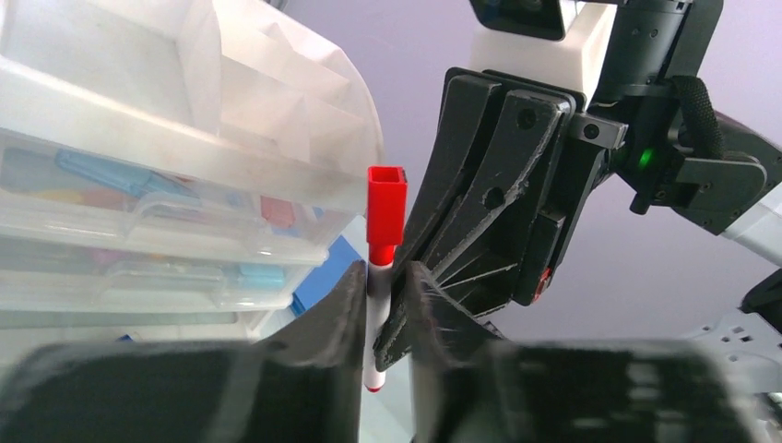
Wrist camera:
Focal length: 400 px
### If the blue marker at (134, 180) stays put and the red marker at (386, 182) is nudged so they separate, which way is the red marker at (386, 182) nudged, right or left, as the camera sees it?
right

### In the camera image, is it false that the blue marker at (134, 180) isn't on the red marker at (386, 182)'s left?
yes

